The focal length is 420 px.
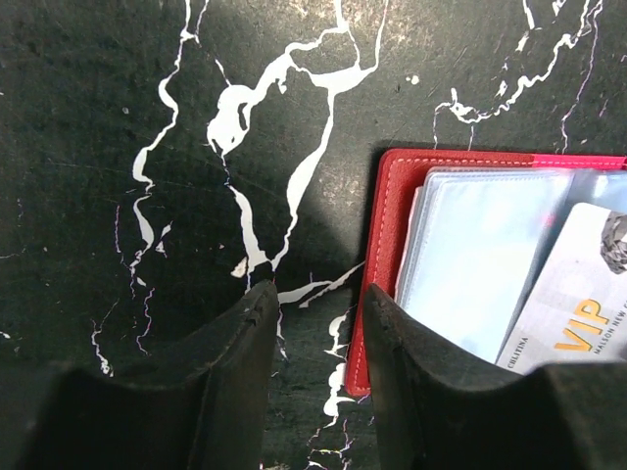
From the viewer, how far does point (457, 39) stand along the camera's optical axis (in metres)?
0.13

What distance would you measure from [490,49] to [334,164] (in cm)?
6.1

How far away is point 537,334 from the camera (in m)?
0.17

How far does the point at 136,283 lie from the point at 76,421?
0.11m

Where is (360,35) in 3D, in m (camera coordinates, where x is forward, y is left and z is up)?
(0.122, -0.014, 0.058)

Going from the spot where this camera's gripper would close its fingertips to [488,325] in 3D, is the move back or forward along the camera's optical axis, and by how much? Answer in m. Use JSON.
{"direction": "forward", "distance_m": 0.021}

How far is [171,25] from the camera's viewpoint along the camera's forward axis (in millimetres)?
111

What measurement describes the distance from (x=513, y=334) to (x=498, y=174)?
0.07 meters

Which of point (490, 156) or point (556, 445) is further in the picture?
point (490, 156)

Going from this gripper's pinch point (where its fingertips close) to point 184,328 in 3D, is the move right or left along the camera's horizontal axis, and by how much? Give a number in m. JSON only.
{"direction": "left", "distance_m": 0.047}

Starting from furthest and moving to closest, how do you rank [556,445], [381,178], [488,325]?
1. [488,325]
2. [381,178]
3. [556,445]

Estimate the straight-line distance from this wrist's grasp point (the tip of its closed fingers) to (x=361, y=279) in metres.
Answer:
0.02

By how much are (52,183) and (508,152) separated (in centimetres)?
14.7

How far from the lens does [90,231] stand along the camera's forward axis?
5.06 inches

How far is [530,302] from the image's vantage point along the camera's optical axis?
168 mm

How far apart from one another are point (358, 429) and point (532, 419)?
17.2 cm

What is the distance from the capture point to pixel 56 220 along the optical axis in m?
0.12

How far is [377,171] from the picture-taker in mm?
141

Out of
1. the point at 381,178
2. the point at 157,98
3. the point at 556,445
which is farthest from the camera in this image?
the point at 381,178

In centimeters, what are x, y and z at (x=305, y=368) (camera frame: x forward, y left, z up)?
(16.8, 0.3, -5.3)

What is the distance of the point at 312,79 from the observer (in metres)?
0.12

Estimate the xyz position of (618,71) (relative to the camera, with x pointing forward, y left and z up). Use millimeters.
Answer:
(145, -108, 57)

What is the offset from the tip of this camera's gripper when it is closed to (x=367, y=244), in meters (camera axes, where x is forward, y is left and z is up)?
(0.001, -0.018, 0.016)

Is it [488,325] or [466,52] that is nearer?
[466,52]

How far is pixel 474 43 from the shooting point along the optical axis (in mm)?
130

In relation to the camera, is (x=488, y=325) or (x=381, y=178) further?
(x=488, y=325)

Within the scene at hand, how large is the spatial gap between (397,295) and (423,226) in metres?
0.03
